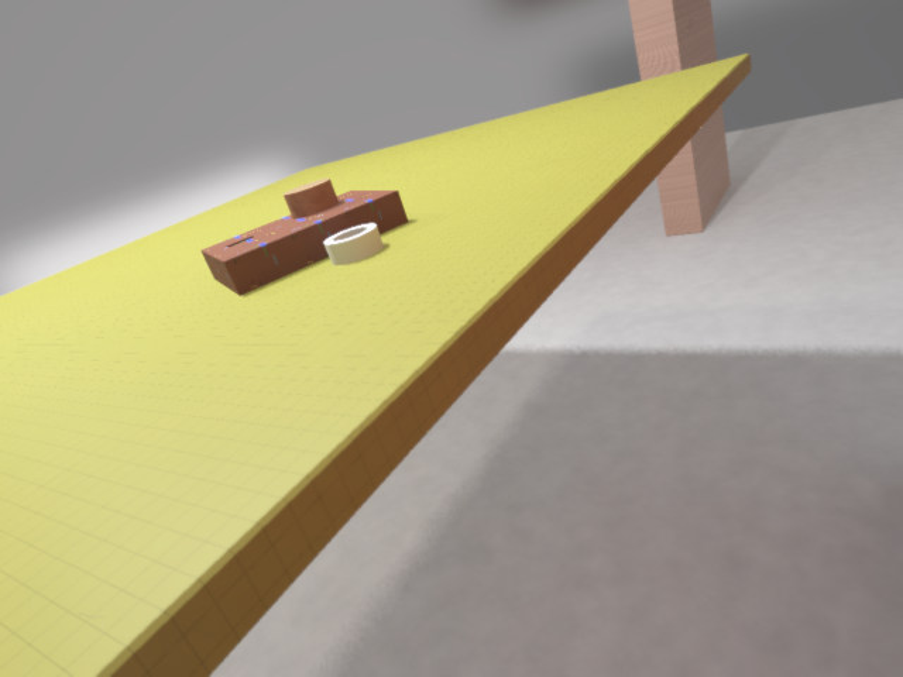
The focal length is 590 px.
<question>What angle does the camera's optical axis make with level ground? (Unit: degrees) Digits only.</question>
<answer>23</answer>
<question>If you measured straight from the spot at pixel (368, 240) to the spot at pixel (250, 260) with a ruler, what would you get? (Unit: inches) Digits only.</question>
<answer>4</answer>
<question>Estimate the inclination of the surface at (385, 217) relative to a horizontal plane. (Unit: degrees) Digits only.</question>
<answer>90</answer>
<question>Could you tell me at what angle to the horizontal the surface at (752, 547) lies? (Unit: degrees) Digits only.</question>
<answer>0</answer>
